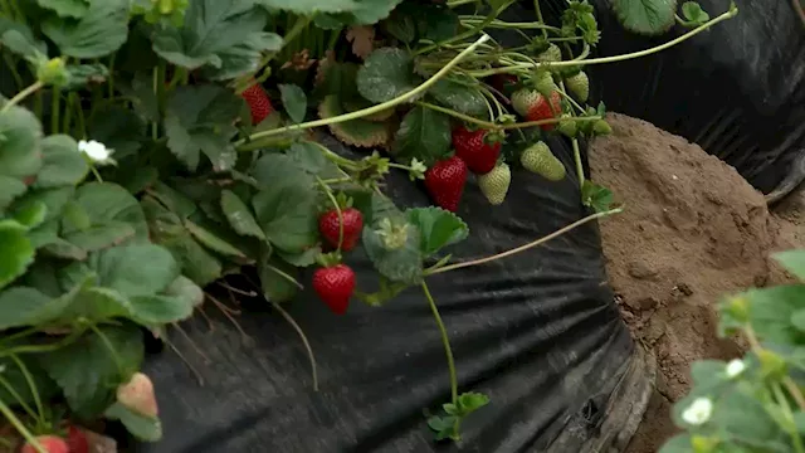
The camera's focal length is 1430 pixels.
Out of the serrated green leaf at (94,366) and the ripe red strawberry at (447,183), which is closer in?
serrated green leaf
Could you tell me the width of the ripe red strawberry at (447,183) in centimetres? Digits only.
3.3
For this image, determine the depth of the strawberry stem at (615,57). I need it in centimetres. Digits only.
119.8
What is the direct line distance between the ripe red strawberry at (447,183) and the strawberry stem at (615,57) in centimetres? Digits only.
18.5
